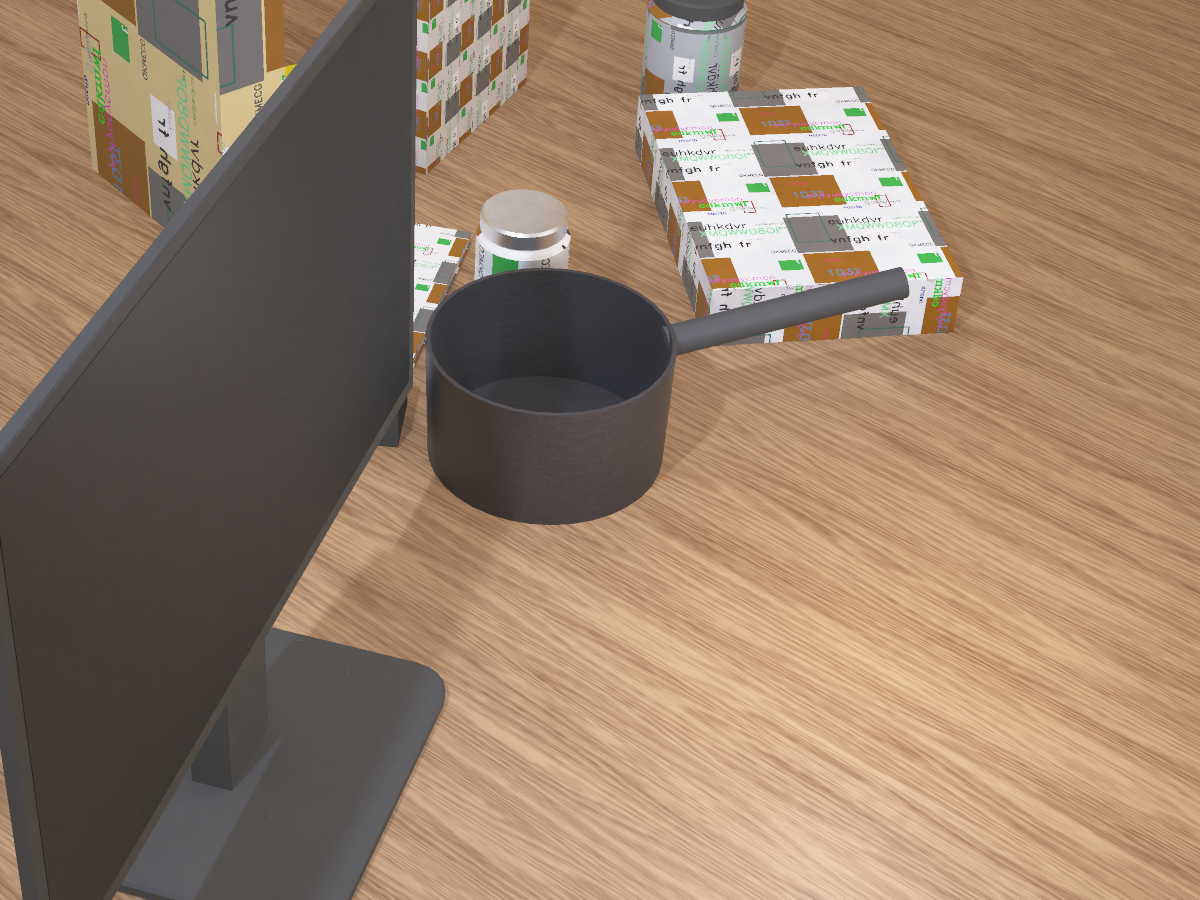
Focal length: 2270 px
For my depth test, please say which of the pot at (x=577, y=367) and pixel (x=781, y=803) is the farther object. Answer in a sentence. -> Of the pair the pot at (x=577, y=367) and pixel (x=781, y=803), the one farther out is the pot at (x=577, y=367).
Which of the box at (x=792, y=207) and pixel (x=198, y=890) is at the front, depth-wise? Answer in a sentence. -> In this photo, of the box at (x=792, y=207) and pixel (x=198, y=890), the one closer to the camera is pixel (x=198, y=890).
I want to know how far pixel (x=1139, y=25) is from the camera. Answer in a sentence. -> The z-distance from the camera to pixel (x=1139, y=25) is 2.15 metres.
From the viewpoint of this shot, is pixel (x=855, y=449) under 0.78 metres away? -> no
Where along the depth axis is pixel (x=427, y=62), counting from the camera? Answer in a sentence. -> The image puts pixel (x=427, y=62) at a depth of 1.80 metres.
